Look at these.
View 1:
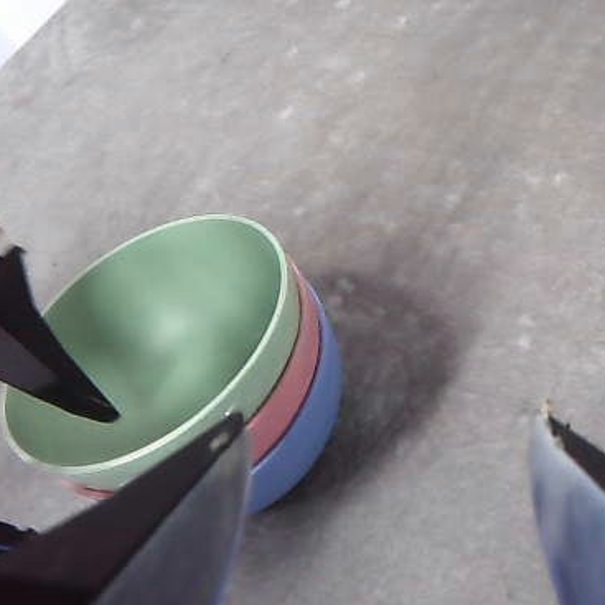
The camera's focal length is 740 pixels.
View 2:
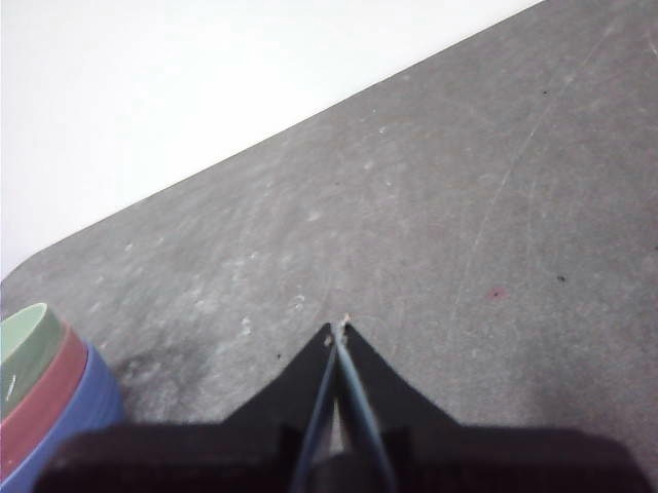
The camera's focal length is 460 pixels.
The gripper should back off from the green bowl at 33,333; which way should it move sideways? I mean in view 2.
Right

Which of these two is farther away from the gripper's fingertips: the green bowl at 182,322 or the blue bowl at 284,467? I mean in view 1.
The green bowl

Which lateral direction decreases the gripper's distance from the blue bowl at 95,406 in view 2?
Left

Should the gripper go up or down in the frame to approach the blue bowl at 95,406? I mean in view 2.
Down

